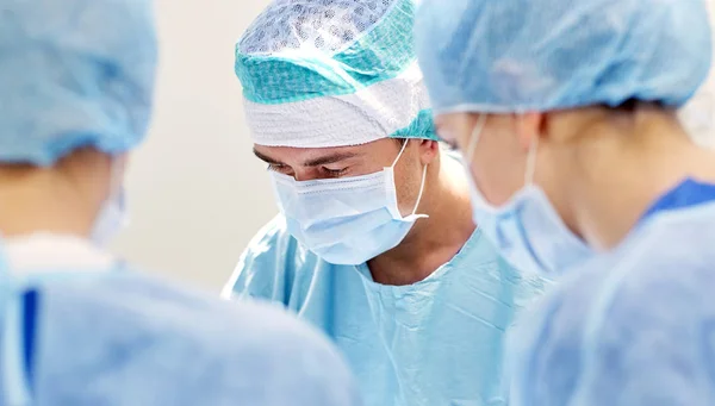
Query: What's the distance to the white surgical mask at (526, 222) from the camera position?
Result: 4.2 feet.
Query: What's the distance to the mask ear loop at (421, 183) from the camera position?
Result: 5.5 feet.
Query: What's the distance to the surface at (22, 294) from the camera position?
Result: 3.5 feet.
